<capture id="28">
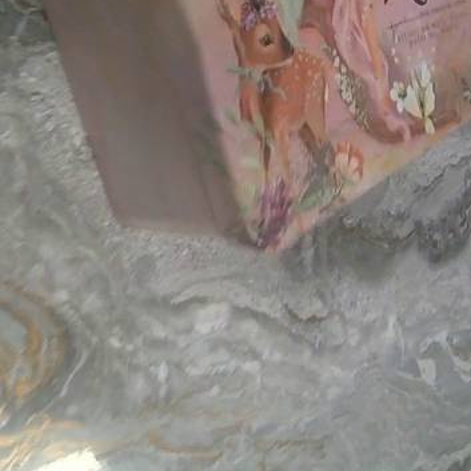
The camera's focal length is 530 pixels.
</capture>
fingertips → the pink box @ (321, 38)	0.135 metres.
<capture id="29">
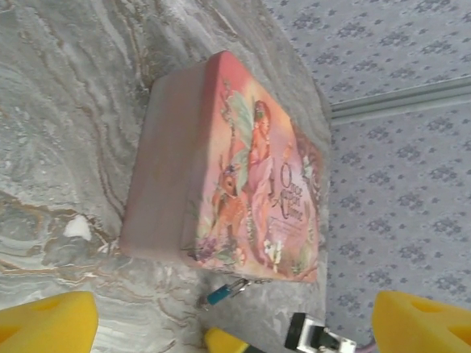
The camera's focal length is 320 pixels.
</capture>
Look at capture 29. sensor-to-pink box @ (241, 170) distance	0.268 metres.
